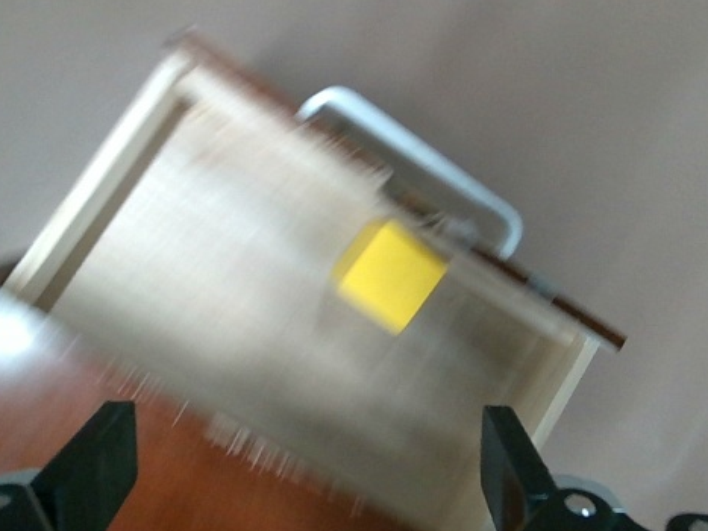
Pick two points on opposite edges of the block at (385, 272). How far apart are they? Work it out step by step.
Actual size ≈ 5.9 cm
Edges: (350, 246), (424, 301)
Size in pixels = √((424 − 350)² + (301 − 246)²) = 92 px
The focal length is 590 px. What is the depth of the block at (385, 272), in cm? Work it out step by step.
Distance = focal length × actual size ÷ size in pixels = 590 × 5.9 ÷ 92 = 37.8 cm
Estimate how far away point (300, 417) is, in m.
0.391
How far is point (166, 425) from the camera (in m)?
0.291
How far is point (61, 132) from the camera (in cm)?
47.9
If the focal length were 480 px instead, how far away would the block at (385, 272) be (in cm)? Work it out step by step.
Distance = focal length × actual size ÷ size in pixels = 480 × 5.9 ÷ 92 = 30.8 cm
